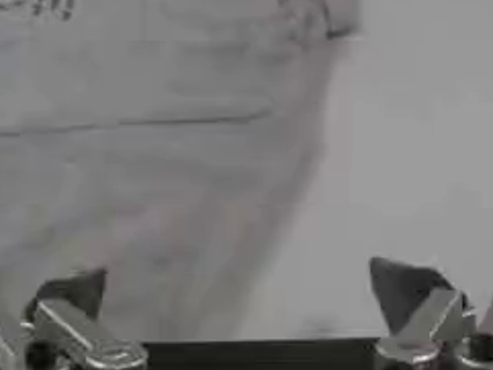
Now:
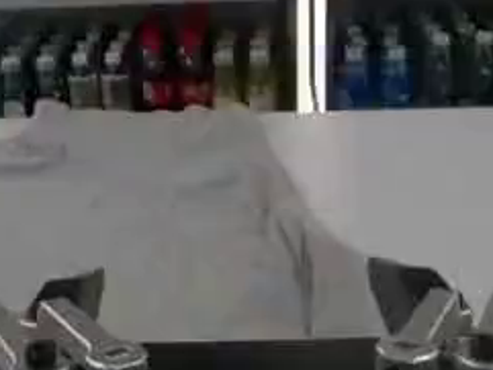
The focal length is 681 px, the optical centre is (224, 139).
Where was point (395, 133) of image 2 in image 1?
out of view
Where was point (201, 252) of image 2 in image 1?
out of view
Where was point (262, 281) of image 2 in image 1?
out of view
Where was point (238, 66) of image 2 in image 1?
out of view
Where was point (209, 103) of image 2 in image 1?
out of view
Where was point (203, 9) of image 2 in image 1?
out of view
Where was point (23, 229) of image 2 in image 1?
out of view
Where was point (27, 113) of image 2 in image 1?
out of view
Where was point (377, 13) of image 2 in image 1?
out of view
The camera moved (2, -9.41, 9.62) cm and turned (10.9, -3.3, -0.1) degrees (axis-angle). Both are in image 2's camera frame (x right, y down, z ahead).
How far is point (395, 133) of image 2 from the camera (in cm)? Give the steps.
In image 1: out of view, so can't triangulate
Estimated depth ≈ 52.1 cm
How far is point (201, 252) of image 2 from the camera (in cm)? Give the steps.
In image 1: out of view, so can't triangulate
Estimated depth ≈ 39.5 cm
